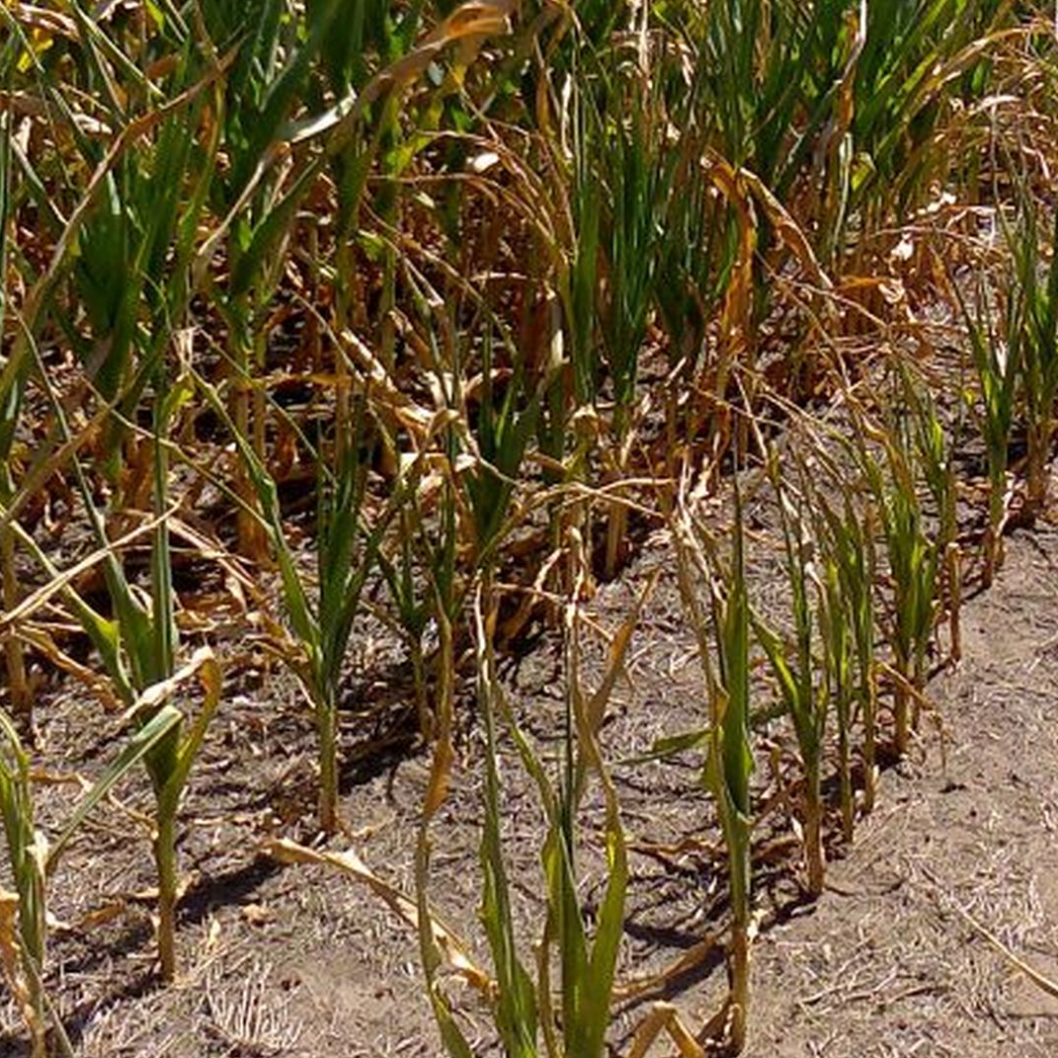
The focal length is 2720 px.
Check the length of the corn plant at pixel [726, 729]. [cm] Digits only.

70.0

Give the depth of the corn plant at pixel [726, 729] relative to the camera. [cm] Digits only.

335.3

